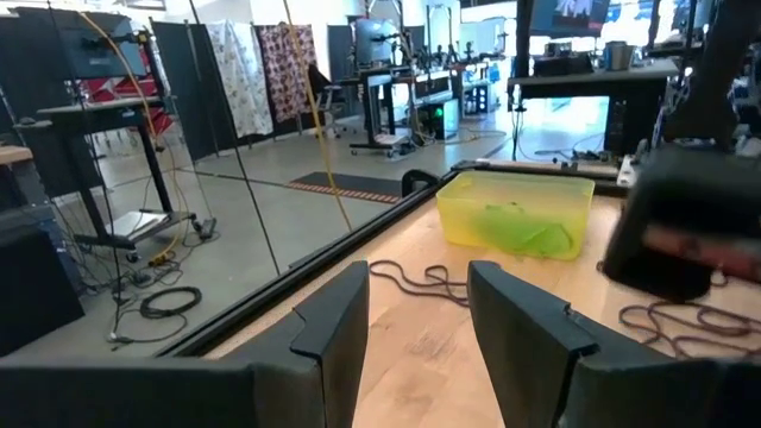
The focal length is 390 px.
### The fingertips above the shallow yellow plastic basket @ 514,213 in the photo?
No.

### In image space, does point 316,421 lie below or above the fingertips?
In the image, point 316,421 is below the fingertips.

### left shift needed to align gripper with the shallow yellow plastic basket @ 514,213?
no

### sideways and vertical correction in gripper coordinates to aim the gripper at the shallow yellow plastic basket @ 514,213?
Move the gripper 14.5 cm right and 9.7 cm down.

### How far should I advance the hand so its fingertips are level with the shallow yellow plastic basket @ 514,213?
34.0 cm or so.

